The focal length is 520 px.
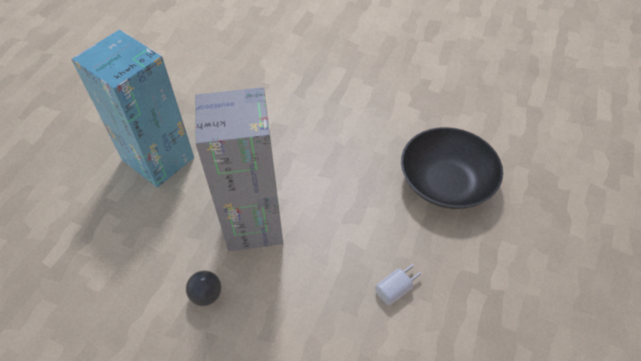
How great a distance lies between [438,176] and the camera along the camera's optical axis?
702 millimetres

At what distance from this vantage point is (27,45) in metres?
0.871

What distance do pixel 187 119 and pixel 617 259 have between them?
601 millimetres

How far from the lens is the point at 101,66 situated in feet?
1.875

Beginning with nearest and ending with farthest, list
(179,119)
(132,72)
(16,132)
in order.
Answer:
(132,72)
(179,119)
(16,132)

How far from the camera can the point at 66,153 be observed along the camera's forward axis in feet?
2.406

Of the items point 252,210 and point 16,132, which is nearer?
point 252,210

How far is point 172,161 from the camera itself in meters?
0.692

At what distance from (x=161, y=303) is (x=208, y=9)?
1.807 feet

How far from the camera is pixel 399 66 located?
83.7 centimetres

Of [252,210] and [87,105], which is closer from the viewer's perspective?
[252,210]

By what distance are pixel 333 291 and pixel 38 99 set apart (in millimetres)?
544

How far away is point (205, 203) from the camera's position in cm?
68.3

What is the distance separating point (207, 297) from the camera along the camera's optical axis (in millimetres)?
574

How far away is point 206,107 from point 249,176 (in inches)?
3.16

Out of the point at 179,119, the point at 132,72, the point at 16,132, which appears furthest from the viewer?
the point at 16,132

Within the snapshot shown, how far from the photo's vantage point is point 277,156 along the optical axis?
0.729 metres

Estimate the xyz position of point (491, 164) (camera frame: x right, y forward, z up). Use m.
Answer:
(0.226, 0.689, 0.021)

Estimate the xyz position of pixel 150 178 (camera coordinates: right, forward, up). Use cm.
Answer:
(-22.4, 68.9, 0.2)

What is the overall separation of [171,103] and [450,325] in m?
0.417

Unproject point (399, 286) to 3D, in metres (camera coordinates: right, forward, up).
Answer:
(0.089, 0.591, -0.119)

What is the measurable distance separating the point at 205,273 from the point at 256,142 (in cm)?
18.4
